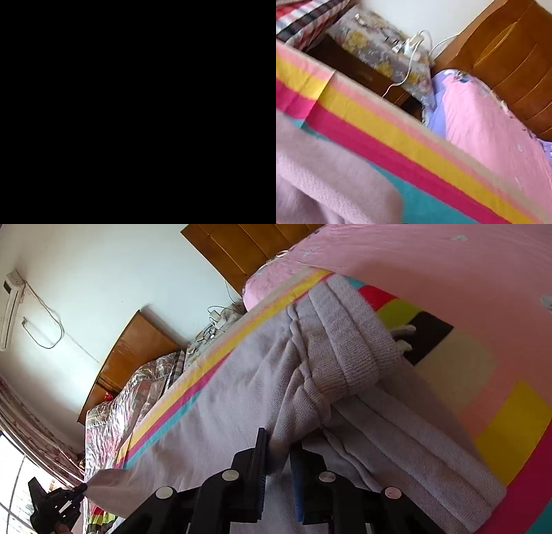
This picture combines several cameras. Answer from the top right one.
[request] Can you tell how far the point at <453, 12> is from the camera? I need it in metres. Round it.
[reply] The camera sees the point at <453, 12> at a depth of 1.37 metres.
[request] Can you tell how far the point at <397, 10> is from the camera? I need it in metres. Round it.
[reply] The camera sees the point at <397, 10> at a depth of 1.37 metres.
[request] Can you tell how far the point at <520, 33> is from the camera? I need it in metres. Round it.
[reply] The camera sees the point at <520, 33> at a depth of 1.28 metres.
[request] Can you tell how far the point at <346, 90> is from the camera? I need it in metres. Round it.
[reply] The camera sees the point at <346, 90> at a depth of 0.35 metres.
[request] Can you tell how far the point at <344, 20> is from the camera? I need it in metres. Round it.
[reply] The camera sees the point at <344, 20> at a depth of 1.06 metres.
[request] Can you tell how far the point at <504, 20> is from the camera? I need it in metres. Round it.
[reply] The camera sees the point at <504, 20> at a depth of 1.27 metres.
